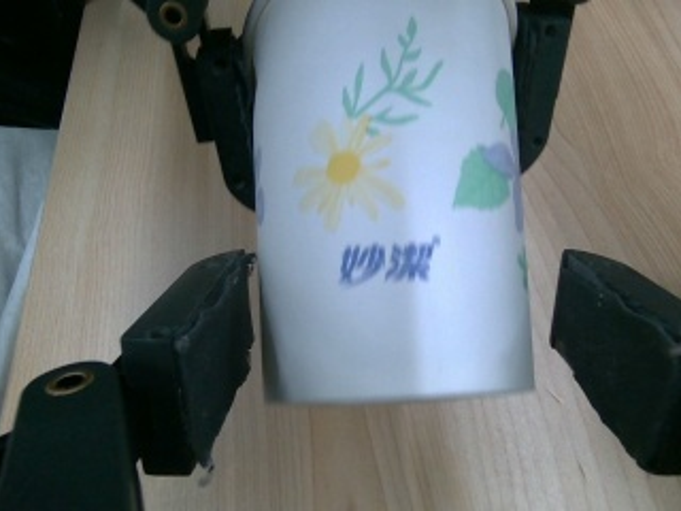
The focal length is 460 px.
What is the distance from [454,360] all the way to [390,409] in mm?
94

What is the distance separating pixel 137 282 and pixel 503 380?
0.168 m

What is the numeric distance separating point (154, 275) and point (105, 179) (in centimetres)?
6.3

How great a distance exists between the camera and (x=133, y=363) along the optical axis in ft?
0.219

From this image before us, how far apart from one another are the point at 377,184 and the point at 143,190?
17.6cm

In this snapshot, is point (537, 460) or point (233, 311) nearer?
point (233, 311)

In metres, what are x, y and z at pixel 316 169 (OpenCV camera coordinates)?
(-0.005, -0.017, 0.089)

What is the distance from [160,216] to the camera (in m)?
0.219

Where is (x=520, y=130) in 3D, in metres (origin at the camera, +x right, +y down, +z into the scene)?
(0.046, -0.032, 0.116)

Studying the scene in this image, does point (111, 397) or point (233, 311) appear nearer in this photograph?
point (111, 397)

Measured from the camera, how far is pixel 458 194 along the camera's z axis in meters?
0.085

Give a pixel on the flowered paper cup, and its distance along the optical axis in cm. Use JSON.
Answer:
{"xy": [394, 201], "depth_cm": 8.5}

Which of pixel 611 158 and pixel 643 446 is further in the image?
pixel 611 158

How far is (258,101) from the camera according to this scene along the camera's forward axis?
10.0 centimetres

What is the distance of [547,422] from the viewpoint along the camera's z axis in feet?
0.530

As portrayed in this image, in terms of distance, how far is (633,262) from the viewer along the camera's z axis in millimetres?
186

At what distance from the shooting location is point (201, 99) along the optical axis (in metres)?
0.101

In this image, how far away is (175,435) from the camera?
0.069 m
